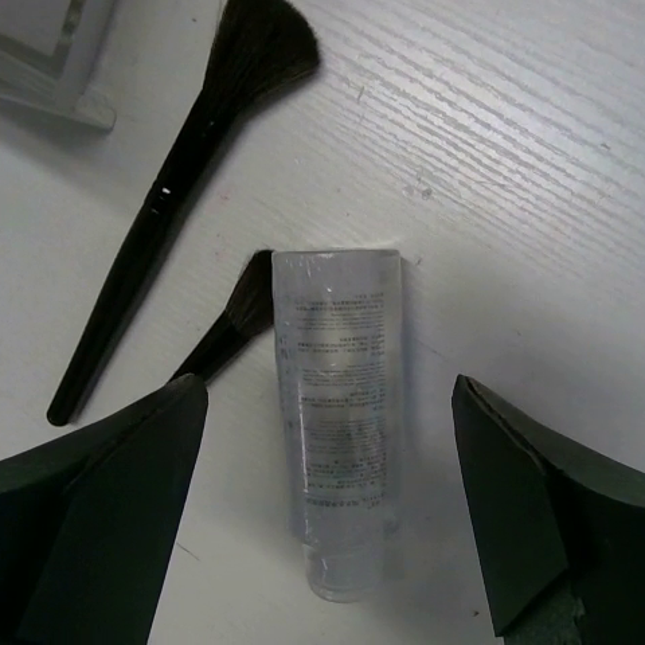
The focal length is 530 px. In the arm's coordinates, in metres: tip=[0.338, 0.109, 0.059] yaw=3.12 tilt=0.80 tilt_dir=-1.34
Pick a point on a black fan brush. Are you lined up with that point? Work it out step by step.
Black fan brush: pixel (265, 46)
Spot straight below the gripper: (337, 382)
Error right in the picture ≈ -0.032 m
Error up in the picture ≈ 0.108 m
Picture right, in the arm's axes = (cos(yaw), sin(yaw)) = (cos(3.12), sin(3.12)) = (-1.000, 0.022)
Picture up, in the arm's axes = (-sin(yaw), cos(yaw)) = (-0.022, -1.000)
Move = error right × picture right + error up × picture up = -0.032 × (-1.000, 0.022) + 0.108 × (-0.022, -1.000) = (0.030, -0.109) m
Goal = tip + move = (0.338, 0.109) + (0.030, -0.109) = (0.368, 0.000) m
Length of the move = √(0.030² + (-0.109)²) = 0.113 m
Lined up (within 0.02 m)? 0.113 ≥ 0.02, so no
